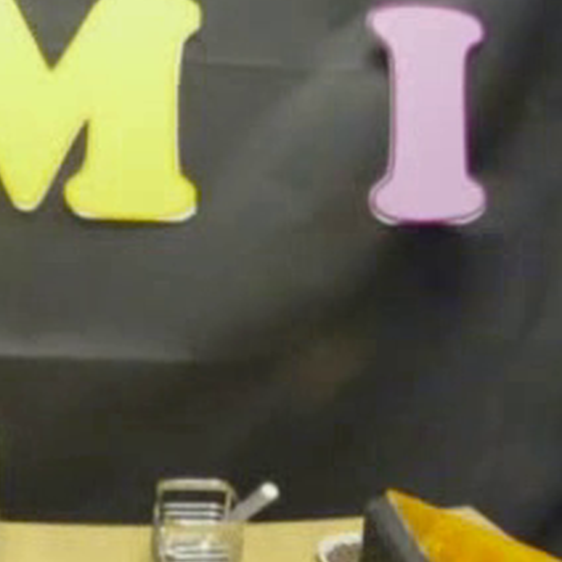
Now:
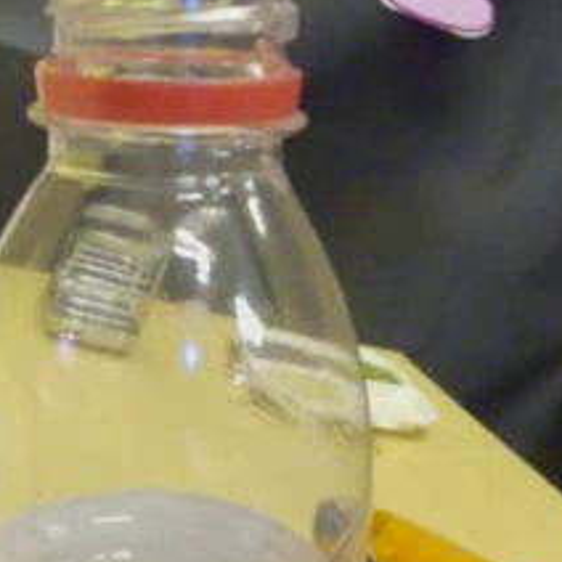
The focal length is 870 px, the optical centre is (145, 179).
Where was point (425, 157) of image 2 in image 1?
[455, 328]
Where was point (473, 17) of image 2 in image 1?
[467, 204]
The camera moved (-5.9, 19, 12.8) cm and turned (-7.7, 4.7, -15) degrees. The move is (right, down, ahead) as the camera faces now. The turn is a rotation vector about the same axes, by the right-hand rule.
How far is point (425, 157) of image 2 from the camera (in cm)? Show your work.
In image 1: (455, 328)
Lens distortion: too large to triangulate
Depth by eye ≈ 93.3 cm
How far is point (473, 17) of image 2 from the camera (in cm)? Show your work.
In image 1: (467, 204)
Lens distortion: too large to triangulate
Depth by eye ≈ 90.9 cm
